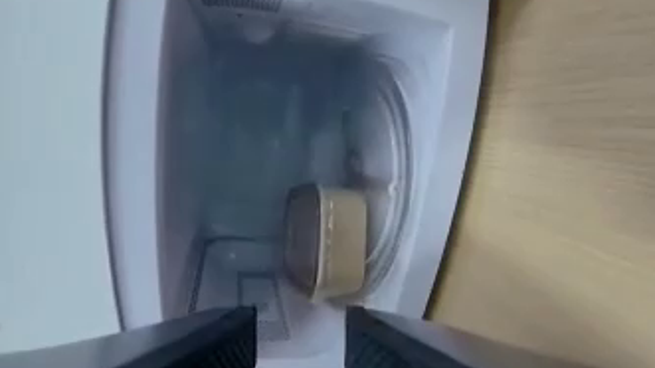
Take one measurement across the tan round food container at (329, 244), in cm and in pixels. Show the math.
Physical size: about 10.3 cm
Edge pixels: (320, 299), (331, 189)
Apparent size = sqrt((331 - 320)^2 + (299 - 189)^2) = 111 px
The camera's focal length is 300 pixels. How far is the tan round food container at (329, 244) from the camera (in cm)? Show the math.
Depth = focal length * physical size / apparent size = 300 * 10.3 / 111 = 27.8 cm
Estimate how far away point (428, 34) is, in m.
0.19
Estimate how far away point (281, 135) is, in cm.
43.0
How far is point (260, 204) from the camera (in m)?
0.45
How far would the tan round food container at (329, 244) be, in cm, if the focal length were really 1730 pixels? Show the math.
Depth = focal length * physical size / apparent size = 1730 * 10.3 / 111 = 160.5 cm
